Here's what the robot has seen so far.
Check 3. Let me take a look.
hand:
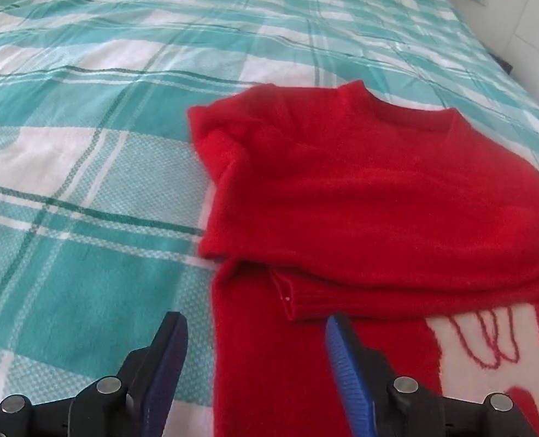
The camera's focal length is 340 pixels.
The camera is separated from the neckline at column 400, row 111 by 335 mm.
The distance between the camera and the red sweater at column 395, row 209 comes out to 226 mm.
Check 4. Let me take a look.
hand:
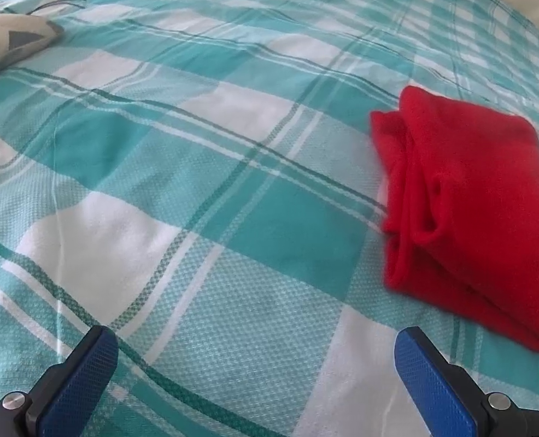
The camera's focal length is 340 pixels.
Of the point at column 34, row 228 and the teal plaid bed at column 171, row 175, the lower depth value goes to the point at column 34, row 228.
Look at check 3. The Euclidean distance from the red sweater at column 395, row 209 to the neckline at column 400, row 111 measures 165 mm.
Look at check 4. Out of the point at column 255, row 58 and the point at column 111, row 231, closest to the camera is the point at column 111, row 231.
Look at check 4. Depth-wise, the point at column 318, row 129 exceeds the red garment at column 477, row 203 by 81 mm.
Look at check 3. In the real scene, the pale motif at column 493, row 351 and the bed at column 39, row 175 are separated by 318 mm, point to point.
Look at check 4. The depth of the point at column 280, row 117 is 279 mm.
